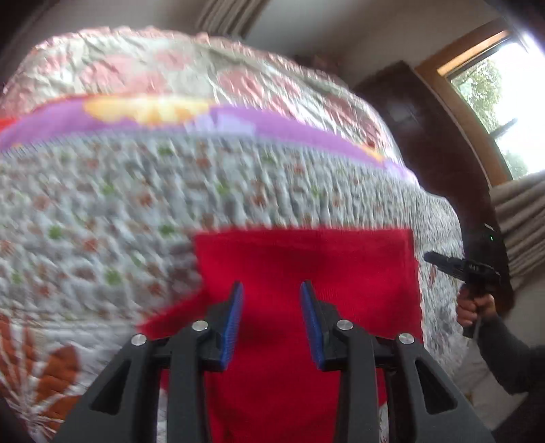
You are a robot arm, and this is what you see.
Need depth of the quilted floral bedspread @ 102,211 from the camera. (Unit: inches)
4.5 in.

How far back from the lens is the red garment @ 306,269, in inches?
7.7 in.

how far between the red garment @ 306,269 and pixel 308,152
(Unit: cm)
12.6 cm.

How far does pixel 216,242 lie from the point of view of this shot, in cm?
16.0 cm.

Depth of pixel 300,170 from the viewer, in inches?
8.2 in.

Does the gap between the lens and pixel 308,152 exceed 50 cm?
No.

